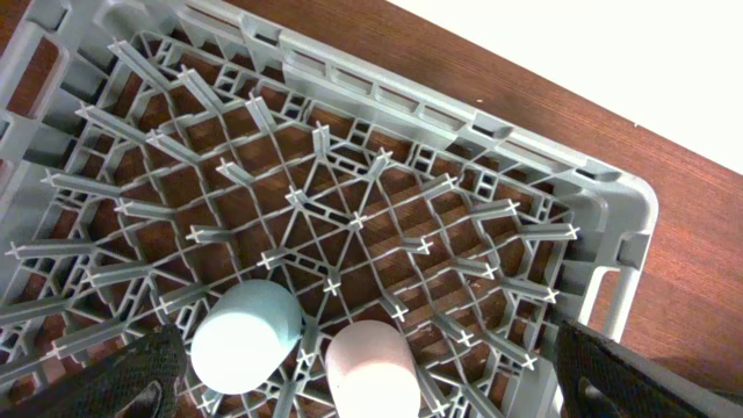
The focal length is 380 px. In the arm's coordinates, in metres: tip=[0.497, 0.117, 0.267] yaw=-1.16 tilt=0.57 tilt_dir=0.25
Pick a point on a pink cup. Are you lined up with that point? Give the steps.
Pink cup: at (373, 381)
Where the gripper would land: (341, 276)
Offset right in the image: about 0.020 m
Offset up in the image: about -0.064 m
Image right, in the arm's axes = (cos(yaw), sin(yaw)) = (cos(-1.16), sin(-1.16)) = (0.399, -0.917)
Image up, in the arm's axes = (-sin(yaw), cos(yaw)) = (0.917, 0.399)
Move = offset right * image right + offset up * image up = 0.020 * (0.399, -0.917) + (-0.064) * (0.917, 0.399) = (-0.051, -0.044) m
New position = tip + move = (0.497, 0.117) + (-0.051, -0.044) = (0.446, 0.073) m
Distance to move = sqrt((-0.051)^2 + (-0.044)^2) = 0.067 m
Lined up (within 0.02 m)? 0.067 >= 0.02, so no
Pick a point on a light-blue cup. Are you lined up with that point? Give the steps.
Light-blue cup: at (249, 331)
Where the gripper would land: (341, 276)
Offset right in the image: about -0.064 m
Offset up in the image: about -0.031 m
Image right, in the arm's axes = (cos(yaw), sin(yaw)) = (cos(-1.16), sin(-1.16)) = (0.399, -0.917)
Image up, in the arm's axes = (-sin(yaw), cos(yaw)) = (0.917, 0.399)
Move = offset right * image right + offset up * image up = -0.064 * (0.399, -0.917) + (-0.031) * (0.917, 0.399) = (-0.054, 0.046) m
New position = tip + move = (0.497, 0.117) + (-0.054, 0.046) = (0.443, 0.163) m
Distance to move = sqrt((-0.054)^2 + 0.046^2) = 0.071 m
Lined up (within 0.02 m)? 0.071 >= 0.02, so no
